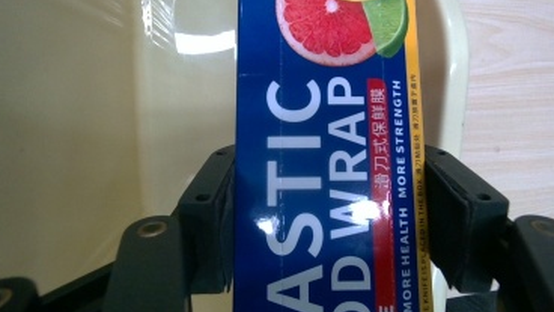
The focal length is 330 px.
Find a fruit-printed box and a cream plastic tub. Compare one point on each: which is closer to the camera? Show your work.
Fruit-printed box: pixel (333, 260), depth: about 8.3 cm
Cream plastic tub: pixel (106, 41), depth: about 18.9 cm
Depths: 8.3 < 18.9
Answer: fruit-printed box
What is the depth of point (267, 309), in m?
0.081
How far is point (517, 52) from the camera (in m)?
0.294
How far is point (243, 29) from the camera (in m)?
0.090
